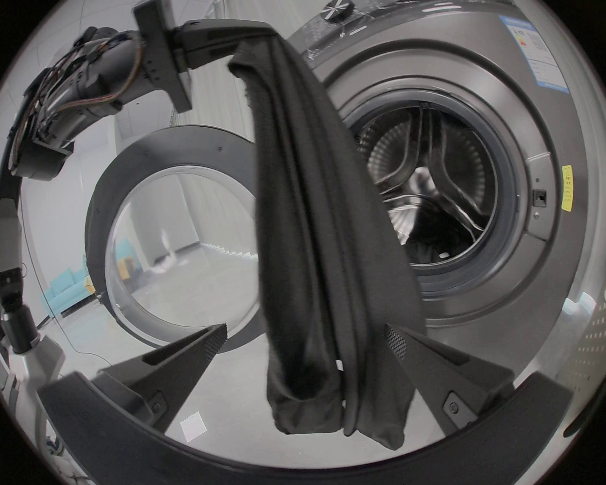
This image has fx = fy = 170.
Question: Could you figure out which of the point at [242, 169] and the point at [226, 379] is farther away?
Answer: point at [226, 379]

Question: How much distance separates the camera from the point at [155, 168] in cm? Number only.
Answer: 20.5

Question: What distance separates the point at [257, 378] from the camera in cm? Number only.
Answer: 45.1

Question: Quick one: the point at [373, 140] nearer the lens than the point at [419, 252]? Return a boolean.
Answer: False

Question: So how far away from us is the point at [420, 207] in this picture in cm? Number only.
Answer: 44.0

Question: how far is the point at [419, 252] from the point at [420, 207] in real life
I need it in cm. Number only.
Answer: 14.5

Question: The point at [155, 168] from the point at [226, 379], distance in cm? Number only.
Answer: 65.8

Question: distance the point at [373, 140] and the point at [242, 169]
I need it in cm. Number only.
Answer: 44.2

